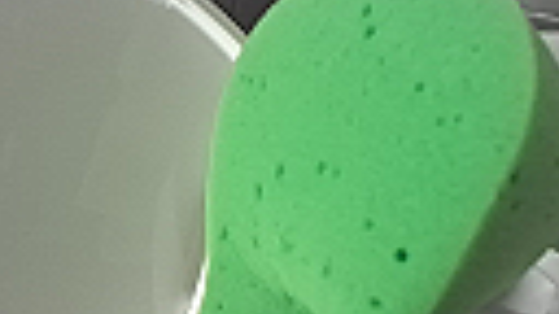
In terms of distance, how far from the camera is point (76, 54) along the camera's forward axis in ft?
0.718

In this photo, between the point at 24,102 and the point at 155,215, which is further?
the point at 155,215

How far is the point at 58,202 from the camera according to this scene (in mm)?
235

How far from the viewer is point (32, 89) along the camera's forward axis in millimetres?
214

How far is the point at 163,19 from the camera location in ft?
0.766

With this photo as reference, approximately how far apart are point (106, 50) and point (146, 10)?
32 mm

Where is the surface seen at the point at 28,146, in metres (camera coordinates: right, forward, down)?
(-0.142, 0.219, -0.006)

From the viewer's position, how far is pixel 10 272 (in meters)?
0.232

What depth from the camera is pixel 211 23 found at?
237mm

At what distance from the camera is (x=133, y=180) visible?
0.253 m

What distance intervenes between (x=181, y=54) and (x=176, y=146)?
60mm

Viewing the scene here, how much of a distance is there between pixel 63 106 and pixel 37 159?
0.112ft

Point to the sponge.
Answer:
(395, 167)

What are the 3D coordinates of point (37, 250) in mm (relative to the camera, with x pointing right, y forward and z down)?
(-149, 236, 58)

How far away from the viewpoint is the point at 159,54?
238 millimetres

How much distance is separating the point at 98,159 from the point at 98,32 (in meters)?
0.075
